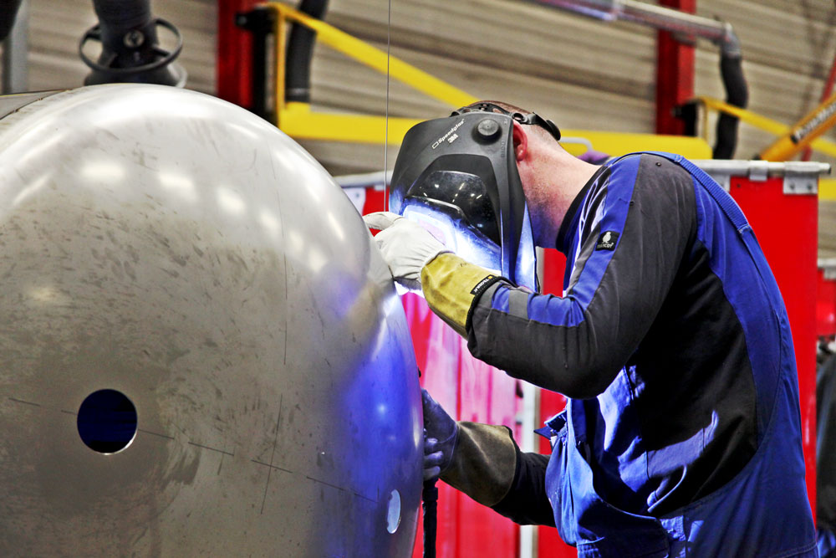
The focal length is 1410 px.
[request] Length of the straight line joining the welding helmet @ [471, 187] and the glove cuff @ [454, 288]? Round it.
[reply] 0.2 meters
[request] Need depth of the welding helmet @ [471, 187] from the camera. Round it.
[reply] 2.2 meters
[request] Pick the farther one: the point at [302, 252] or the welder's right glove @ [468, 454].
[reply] the welder's right glove @ [468, 454]
